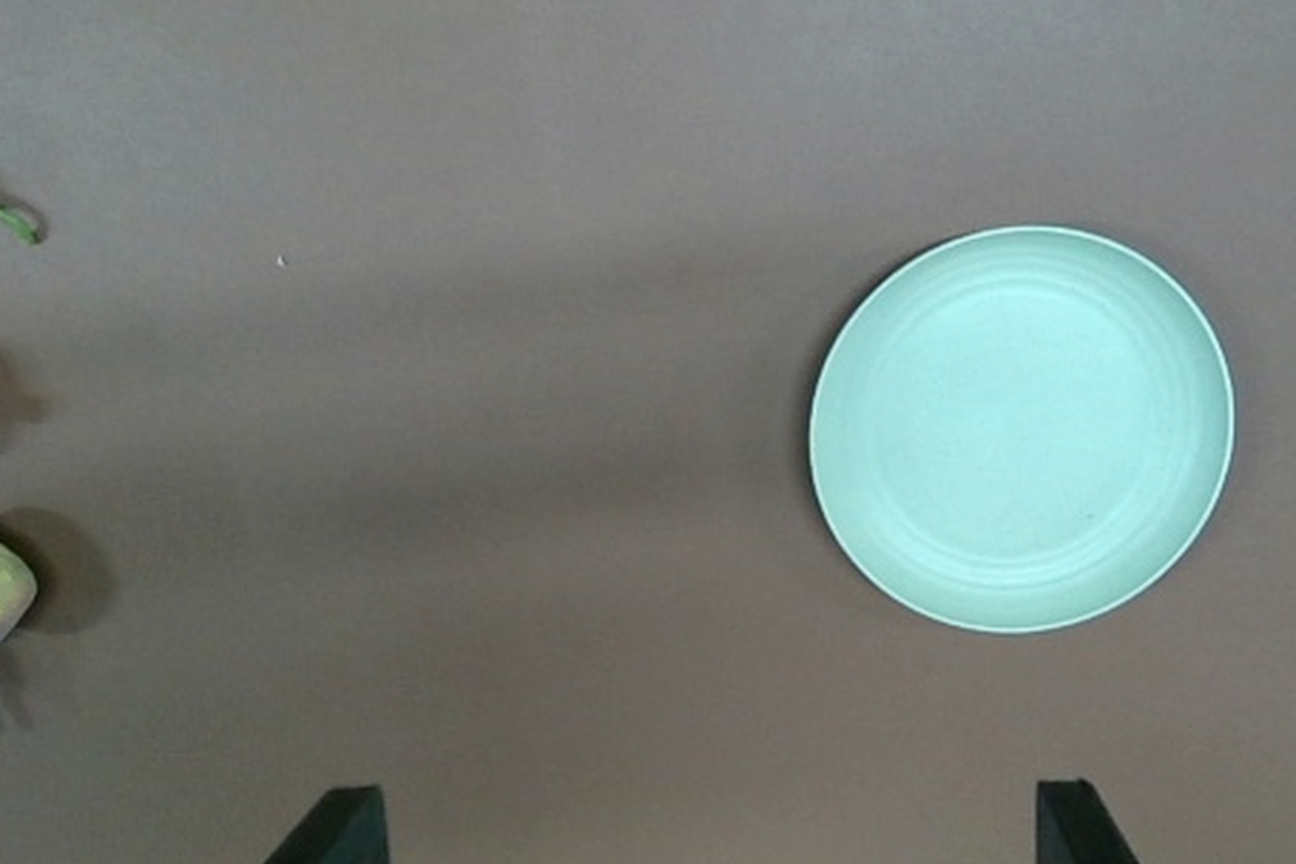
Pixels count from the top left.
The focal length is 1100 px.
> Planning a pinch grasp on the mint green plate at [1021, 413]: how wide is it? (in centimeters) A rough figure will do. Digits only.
22
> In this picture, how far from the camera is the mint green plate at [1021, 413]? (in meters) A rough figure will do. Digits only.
0.60
